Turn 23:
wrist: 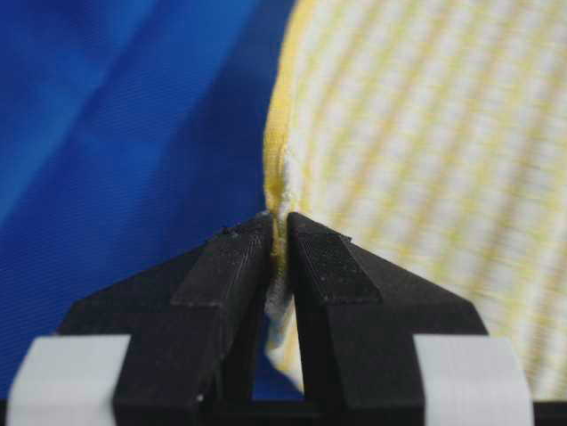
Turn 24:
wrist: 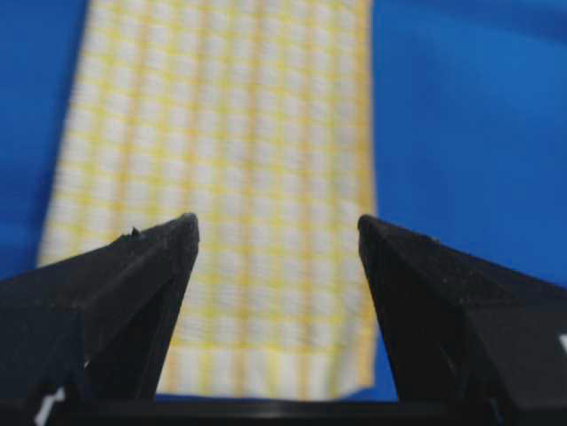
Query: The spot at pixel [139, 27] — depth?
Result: 264 mm
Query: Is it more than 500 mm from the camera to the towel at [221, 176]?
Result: no
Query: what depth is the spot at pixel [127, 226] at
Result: 229 mm
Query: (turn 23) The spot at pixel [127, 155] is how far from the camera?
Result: 204 mm
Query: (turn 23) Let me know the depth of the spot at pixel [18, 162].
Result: 202 mm
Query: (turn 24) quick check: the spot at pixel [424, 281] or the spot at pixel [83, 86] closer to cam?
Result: the spot at pixel [424, 281]
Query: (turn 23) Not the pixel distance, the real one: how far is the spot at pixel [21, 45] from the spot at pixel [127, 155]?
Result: 64 mm
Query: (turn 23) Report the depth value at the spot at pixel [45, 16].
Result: 221 mm
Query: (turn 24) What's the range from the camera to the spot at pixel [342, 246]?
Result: 251 mm
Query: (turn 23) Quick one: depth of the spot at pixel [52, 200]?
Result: 198 mm
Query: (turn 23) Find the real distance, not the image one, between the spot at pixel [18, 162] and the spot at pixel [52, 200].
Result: 20 mm
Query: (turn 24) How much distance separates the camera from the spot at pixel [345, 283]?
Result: 246 mm
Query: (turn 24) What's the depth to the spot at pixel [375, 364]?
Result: 237 mm
